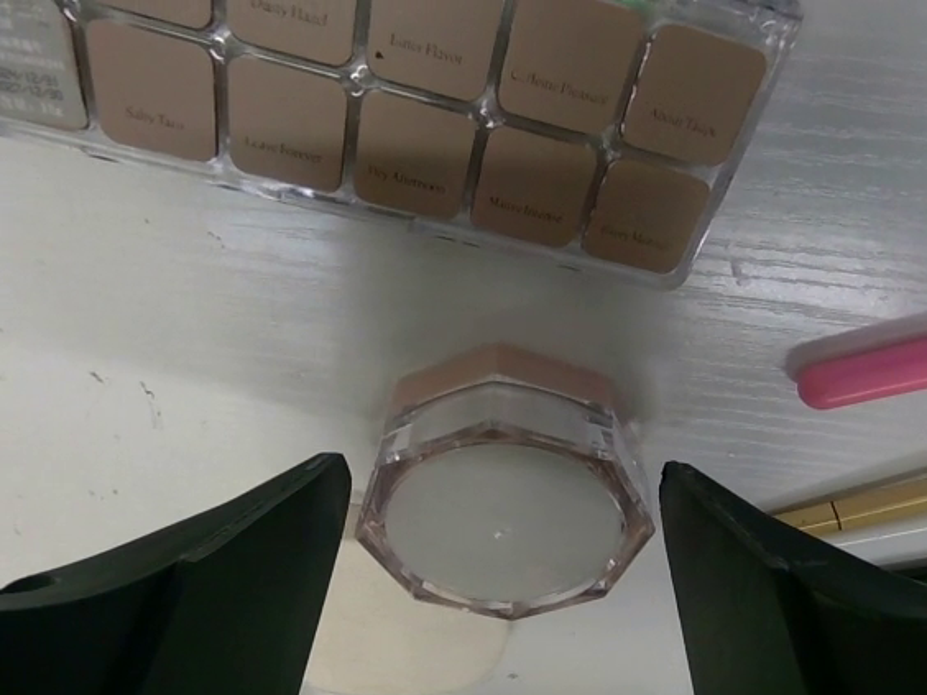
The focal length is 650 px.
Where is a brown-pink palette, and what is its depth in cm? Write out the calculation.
Position in the image: (411, 115)
Edges: (69, 142), (747, 142)
Size in pixels = 747 - 69 = 678 px
True size ≈ 12.1 cm
Depth = focal length · true size / size in pixels = 650 · 12.1 / 678 = 11.6 cm
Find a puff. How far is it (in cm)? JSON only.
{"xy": [396, 649], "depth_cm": 20.4}
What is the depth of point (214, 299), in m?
0.139
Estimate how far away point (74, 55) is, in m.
0.103
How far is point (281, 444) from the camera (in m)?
0.166
